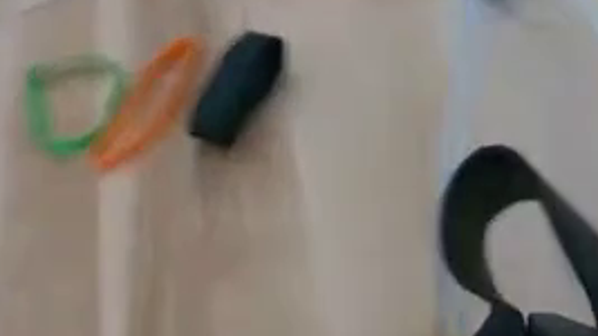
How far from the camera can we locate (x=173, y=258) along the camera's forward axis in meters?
0.312

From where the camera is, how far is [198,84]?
1.214ft

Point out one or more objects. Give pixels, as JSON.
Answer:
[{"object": "black rubber band", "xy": [549, 247]}]

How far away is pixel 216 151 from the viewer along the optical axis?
1.121 feet

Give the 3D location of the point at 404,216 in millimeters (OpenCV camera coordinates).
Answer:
(43, 20, 292)

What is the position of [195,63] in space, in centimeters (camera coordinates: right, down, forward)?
(-4.8, -5.1, 37.9)

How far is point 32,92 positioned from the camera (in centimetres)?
39.9

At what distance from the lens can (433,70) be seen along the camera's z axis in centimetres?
33.5

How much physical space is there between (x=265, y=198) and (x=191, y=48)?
0.349ft

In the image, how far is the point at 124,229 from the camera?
1.079ft

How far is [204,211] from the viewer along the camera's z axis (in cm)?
32.2

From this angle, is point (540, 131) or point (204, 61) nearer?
point (540, 131)

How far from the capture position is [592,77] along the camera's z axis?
1.008ft

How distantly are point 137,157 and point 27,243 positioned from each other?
5.8 centimetres

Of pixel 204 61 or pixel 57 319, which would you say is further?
pixel 204 61

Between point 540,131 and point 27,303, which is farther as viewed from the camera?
point 27,303

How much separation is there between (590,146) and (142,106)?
210 millimetres

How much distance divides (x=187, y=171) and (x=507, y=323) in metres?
0.256
